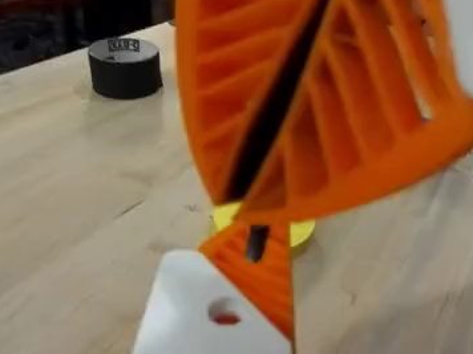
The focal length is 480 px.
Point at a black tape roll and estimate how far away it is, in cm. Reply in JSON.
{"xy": [124, 56], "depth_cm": 59.8}
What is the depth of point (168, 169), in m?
0.491
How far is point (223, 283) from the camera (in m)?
0.120
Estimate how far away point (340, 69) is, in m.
0.111
